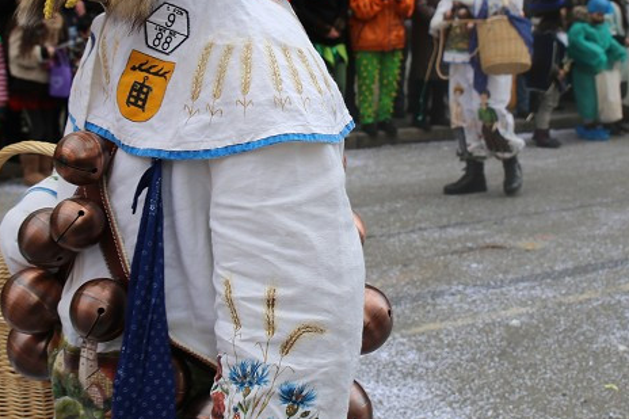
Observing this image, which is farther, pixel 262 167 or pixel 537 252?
pixel 537 252

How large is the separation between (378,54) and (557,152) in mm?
1976

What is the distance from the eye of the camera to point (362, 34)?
1090 centimetres

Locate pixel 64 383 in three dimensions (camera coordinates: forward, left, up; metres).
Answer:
(2.04, 0.43, -0.30)

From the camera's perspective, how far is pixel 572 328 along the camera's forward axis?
553 cm

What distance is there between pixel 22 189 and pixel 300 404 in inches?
311

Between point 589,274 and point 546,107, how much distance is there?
5.17m

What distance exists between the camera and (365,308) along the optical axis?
203 centimetres

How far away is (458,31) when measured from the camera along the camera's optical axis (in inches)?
328

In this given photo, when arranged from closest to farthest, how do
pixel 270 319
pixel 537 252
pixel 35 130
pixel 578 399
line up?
pixel 270 319
pixel 578 399
pixel 537 252
pixel 35 130

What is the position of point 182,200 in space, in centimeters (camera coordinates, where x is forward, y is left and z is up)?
(184, 21, 2)

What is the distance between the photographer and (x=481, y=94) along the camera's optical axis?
8.43m

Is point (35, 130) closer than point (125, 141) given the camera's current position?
No

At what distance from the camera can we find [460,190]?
879cm

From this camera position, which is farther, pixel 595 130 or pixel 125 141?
pixel 595 130

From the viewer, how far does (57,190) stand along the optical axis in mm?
2143

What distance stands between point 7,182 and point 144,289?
8.25m

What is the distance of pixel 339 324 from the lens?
1.74m

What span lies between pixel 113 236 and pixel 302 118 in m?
0.41

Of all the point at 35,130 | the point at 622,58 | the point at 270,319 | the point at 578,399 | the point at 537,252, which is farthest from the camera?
the point at 622,58

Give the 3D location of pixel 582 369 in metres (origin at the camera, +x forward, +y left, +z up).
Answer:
(5.00, -1.16, -0.69)

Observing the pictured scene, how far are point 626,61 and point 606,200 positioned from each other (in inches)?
155

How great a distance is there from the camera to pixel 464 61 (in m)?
8.35
